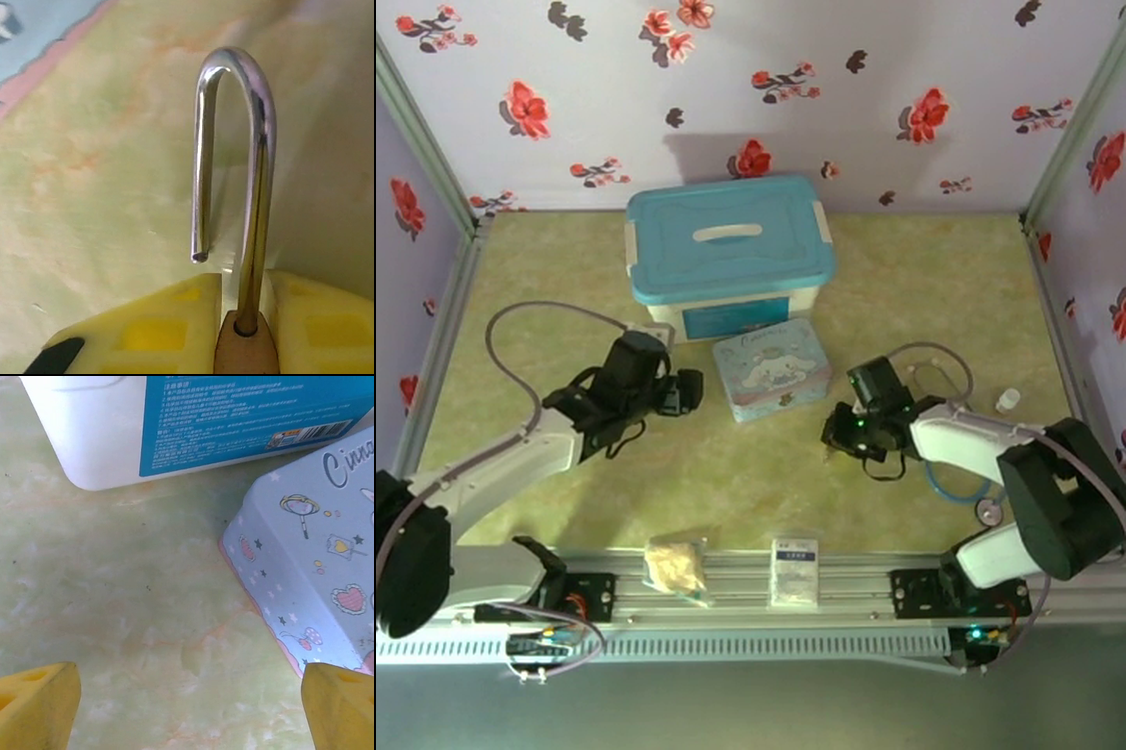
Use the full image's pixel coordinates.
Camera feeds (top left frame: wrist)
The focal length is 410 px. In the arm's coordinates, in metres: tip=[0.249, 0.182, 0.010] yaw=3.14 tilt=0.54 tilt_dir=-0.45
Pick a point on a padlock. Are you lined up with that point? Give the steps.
Padlock: pixel (256, 213)
Where the gripper would land: (249, 285)
Gap right in the picture ≈ 0.010 m
Gap up in the picture ≈ 0.025 m
Picture right, in the arm's axes = (cos(yaw), sin(yaw)) = (cos(3.14), sin(3.14)) = (-1.000, 0.002)
Picture up, in the arm's axes = (-sin(yaw), cos(yaw)) = (-0.002, -1.000)
Move = gap right × picture right + gap up × picture up = 0.010 × (-1.000, 0.002) + 0.025 × (-0.002, -1.000) = (-0.010, -0.025) m
Target = tip + move = (0.249, 0.182) + (-0.010, -0.025) = (0.239, 0.157) m
Distance to move = √((-0.010)² + (-0.025)²) = 0.027 m
Lined up (within 0.02 m)? 0.027 ≥ 0.02, so no
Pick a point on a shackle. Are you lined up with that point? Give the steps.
Shackle: pixel (236, 61)
Where the gripper would land: (249, 285)
Gap right in the picture ≈ 0.004 m
Gap up in the picture ≈ 0.052 m
Picture right, in the arm's axes = (cos(yaw), sin(yaw)) = (cos(3.14), sin(3.14)) = (-1.000, 0.002)
Picture up, in the arm's axes = (-sin(yaw), cos(yaw)) = (-0.002, -1.000)
Move = gap right × picture right + gap up × picture up = 0.004 × (-1.000, 0.002) + 0.052 × (-0.002, -1.000) = (-0.004, -0.052) m
Target = tip + move = (0.249, 0.182) + (-0.004, -0.052) = (0.245, 0.130) m
Distance to move = √((-0.004)² + (-0.052)²) = 0.052 m
Lined up (within 0.02 m)? 0.052 ≥ 0.02, so no
